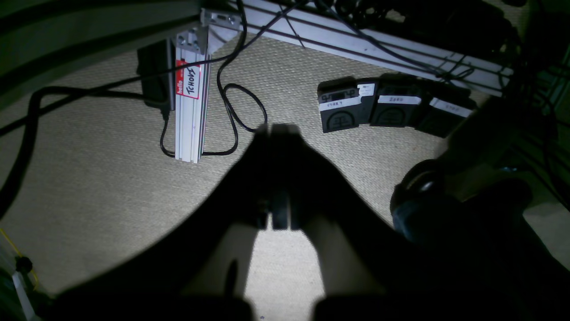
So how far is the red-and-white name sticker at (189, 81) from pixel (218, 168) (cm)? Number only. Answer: 30
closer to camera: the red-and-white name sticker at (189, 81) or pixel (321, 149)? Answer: red-and-white name sticker at (189, 81)
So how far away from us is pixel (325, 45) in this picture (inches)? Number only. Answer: 19
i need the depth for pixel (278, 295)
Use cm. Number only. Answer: 114
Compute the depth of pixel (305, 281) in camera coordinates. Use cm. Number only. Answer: 107
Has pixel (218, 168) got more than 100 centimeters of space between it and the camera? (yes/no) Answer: No
